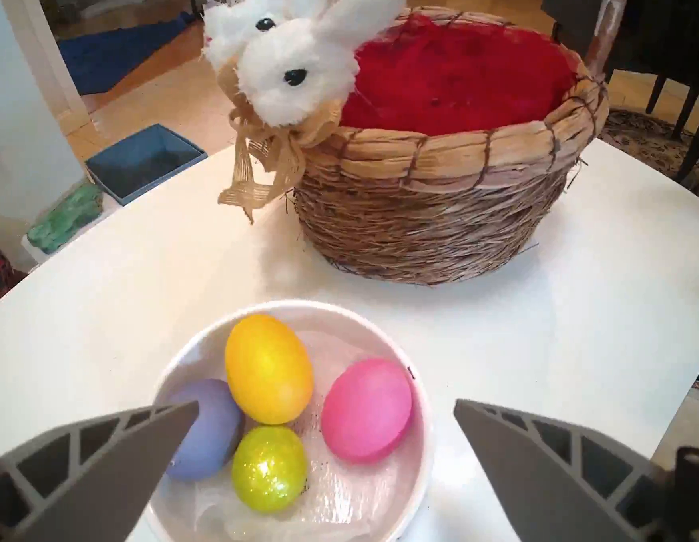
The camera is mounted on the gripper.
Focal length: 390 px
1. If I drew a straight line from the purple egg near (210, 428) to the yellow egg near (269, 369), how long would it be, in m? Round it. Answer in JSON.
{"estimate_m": 0.04}
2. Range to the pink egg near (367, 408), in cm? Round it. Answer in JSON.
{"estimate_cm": 17}
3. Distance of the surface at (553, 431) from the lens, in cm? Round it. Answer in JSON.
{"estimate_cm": 8}
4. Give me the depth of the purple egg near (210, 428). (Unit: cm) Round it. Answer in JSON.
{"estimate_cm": 16}
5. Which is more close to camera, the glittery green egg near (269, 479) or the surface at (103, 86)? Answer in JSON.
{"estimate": "glittery green egg near (269, 479)"}
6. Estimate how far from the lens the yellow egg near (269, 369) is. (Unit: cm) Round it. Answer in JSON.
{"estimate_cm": 17}
